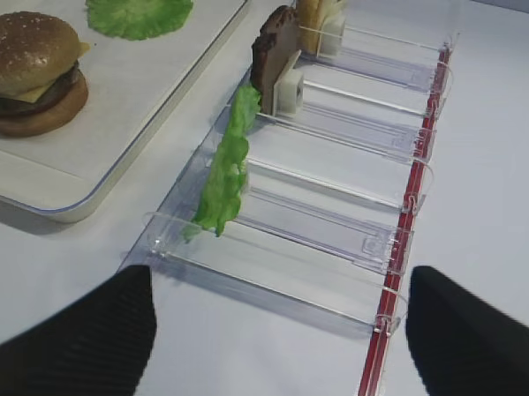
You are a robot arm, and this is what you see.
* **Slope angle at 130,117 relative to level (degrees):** 1
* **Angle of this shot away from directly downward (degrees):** 36
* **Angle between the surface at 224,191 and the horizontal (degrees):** 75
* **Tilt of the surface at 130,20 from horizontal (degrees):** 1
